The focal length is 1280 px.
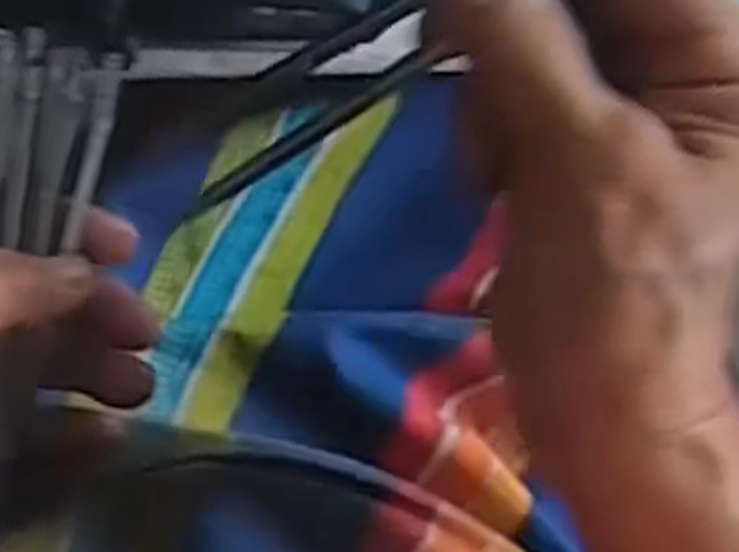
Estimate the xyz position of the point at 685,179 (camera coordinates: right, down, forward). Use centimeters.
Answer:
(6.3, -2.0, 26.6)

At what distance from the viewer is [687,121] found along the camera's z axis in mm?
271

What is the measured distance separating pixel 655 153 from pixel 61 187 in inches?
6.36

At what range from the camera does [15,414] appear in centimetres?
35.5

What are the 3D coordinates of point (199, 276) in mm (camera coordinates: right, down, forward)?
(-62, 0, 464)

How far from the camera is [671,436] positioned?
28.0 cm

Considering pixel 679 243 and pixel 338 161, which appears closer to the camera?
pixel 679 243

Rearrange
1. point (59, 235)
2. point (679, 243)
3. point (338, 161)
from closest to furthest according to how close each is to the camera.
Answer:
1. point (679, 243)
2. point (59, 235)
3. point (338, 161)

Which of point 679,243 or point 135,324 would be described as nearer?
point 679,243

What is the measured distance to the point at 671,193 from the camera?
0.265 metres

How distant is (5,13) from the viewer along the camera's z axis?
333 mm

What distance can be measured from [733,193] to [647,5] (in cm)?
4.3

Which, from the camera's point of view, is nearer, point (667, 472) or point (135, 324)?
point (667, 472)

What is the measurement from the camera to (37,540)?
1.001 feet

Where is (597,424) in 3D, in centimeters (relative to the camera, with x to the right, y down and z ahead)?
(4.8, 3.1, 28.0)

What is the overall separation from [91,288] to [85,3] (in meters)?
0.078

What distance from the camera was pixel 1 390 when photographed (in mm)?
351

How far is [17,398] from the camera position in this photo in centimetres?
35.5

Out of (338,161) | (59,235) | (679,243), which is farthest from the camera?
(338,161)

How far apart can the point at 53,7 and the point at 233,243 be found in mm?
145

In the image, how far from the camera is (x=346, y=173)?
473 millimetres

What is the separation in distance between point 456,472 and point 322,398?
2.00 inches

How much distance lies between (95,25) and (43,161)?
4.1 cm
